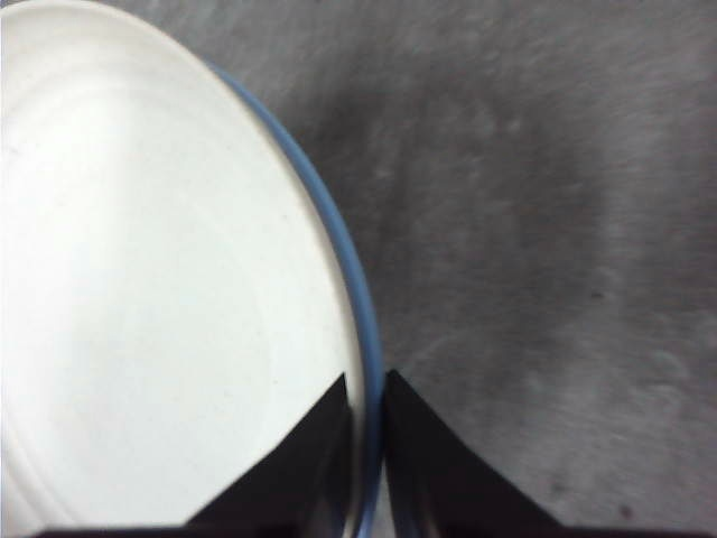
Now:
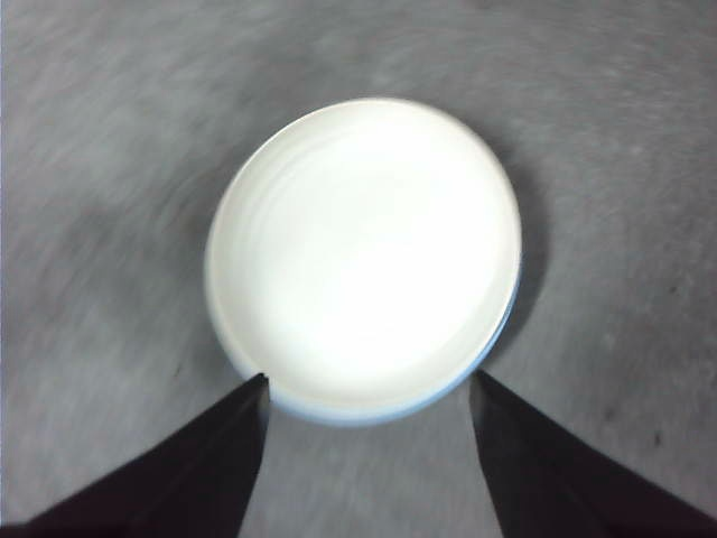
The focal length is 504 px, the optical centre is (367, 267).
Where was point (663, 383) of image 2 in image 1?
[614, 429]
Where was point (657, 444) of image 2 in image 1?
[624, 516]
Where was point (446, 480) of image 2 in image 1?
out of view
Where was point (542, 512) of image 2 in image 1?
on the gripper
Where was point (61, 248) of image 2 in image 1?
out of view
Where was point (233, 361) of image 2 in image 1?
hidden
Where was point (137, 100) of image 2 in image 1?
hidden
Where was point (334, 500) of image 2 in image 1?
out of view
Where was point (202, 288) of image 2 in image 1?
hidden
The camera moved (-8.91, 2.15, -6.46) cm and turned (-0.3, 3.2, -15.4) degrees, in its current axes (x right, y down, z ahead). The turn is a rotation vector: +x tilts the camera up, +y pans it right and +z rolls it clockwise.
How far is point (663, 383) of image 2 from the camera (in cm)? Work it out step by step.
In image 1: (614, 429)
Lens distortion: small
Without the rotation = (614, 429) rotated by (0.3, -3.2, 15.4) degrees = (530, 477)
Parallax in x = 530 − 663 = -133 px
Pixels from centre = 530 − 367 = 163 px
Depth = (focal length × move right − pixels from centre × move ahead) / parallax = (504 × (-8.91) − 163 × (-6.46)) / (-133) = (-4490.64 − (-1052.98)) / (-133) = -3437.66 / (-133) = 25.8 cm
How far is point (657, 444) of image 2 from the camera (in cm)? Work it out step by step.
In image 1: (624, 516)
Lens distortion: small
Without the rotation = (624, 516) rotated by (0.3, -3.2, 15.4) degrees = (517, 561)
Parallax in x = 517 − 657 = -140 px
Pixels from centre = 517 − 367 = 150 px
Depth = (focal length × move right − pixels from centre × move ahead) / parallax = (504 × (-8.91) − 150 × (-6.46)) / (-140) = (-4490.64 − (-969)) / (-140) = -3521.64 / (-140) = 25.2 cm
